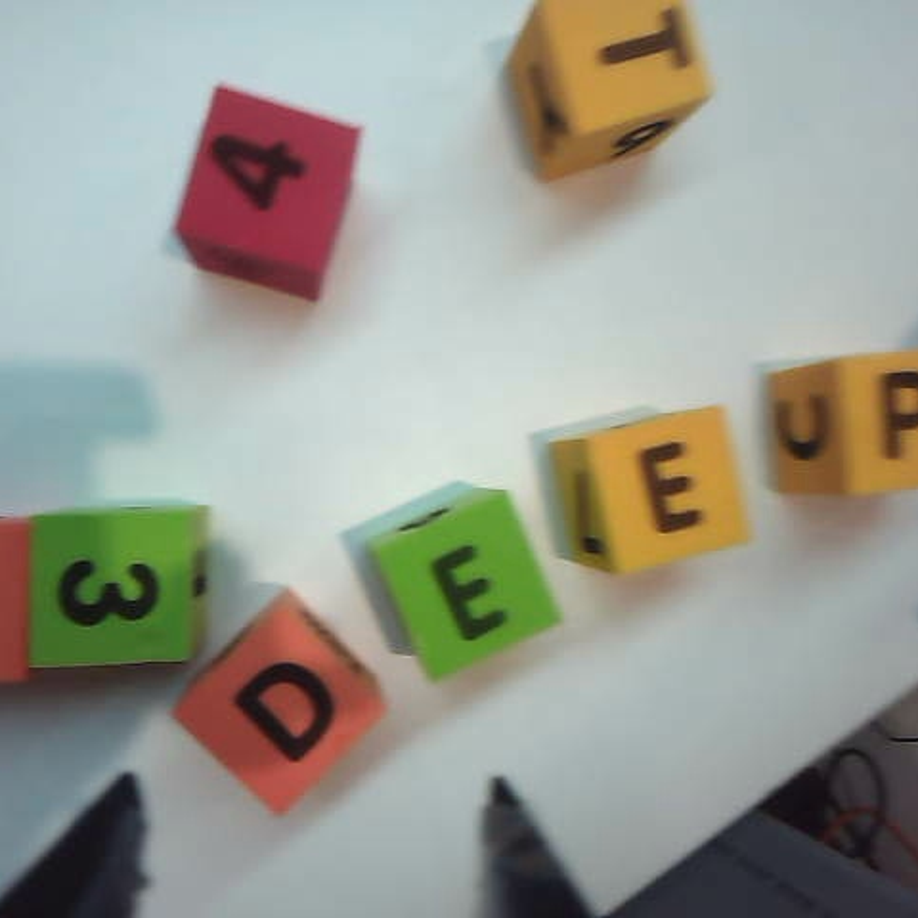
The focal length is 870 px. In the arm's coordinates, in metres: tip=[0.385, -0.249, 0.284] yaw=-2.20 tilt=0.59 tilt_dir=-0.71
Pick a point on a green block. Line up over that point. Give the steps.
Green block: at (119, 574)
Going straight down, the gripper lands at: (335, 611)
Gap right in the picture ≈ -0.070 m
Gap up in the picture ≈ 0.016 m
Picture right, in the arm's axes = (cos(yaw), sin(yaw)) = (cos(-2.20), sin(-2.20)) = (-0.589, -0.808)
Picture up, in the arm's axes = (-sin(yaw), cos(yaw)) = (0.808, -0.589)
Move = gap right · picture right + gap up · picture up = -0.070 · (-0.589, -0.808) + 0.016 · (0.808, -0.589) = (0.054, 0.047) m
Target = tip + move = (0.385, -0.249) + (0.054, 0.047) = (0.439, -0.202) m
Distance to move = √(0.054² + 0.047²) = 0.072 m
Already lined up (within 0.02 m)? 0.072 ≥ 0.02, so no
